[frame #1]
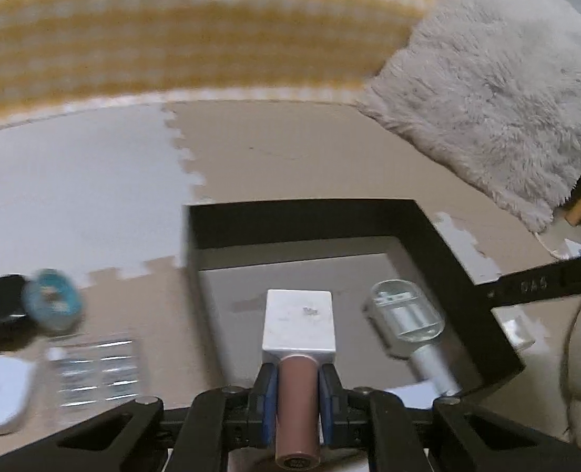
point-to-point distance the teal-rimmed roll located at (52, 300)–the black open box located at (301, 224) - 201 mm.
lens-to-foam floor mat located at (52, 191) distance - 340 mm.
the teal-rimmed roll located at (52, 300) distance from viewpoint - 247 mm.
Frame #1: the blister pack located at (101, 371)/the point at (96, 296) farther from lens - The point at (96, 296).
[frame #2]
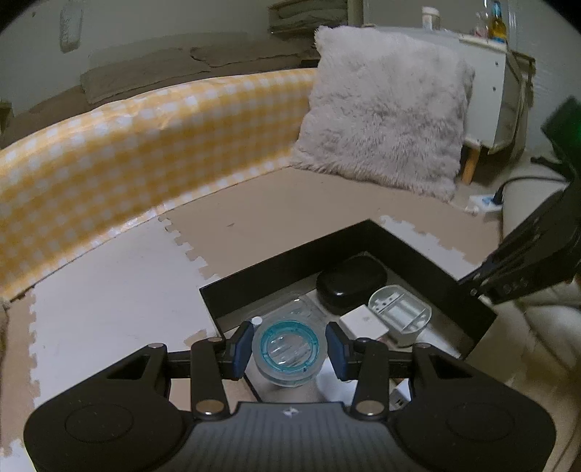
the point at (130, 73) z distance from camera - 1038 mm.
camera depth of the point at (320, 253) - 279 mm.
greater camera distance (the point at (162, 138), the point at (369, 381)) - The point at (162, 138).
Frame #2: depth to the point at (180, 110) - 361 mm.
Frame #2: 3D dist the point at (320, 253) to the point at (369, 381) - 211 mm.
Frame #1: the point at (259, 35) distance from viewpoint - 479 mm.
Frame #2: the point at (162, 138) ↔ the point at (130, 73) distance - 1294 mm.
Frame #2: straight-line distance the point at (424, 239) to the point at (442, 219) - 90 mm.
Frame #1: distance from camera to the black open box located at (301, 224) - 311 mm.
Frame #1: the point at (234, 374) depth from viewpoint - 249 mm.
